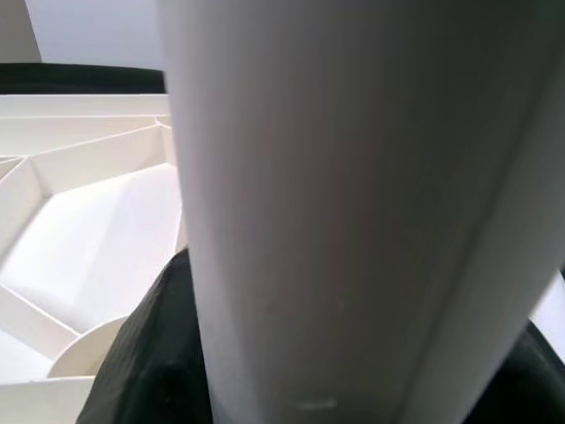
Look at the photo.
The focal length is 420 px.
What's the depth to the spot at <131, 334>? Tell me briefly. Depth: 6.3 cm.
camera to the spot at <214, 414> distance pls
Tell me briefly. The camera is 6.3 cm from the spot at <214, 414>.
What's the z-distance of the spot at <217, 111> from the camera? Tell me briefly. Somewhere near 4.9 cm.
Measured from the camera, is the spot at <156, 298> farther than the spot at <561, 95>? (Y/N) Y
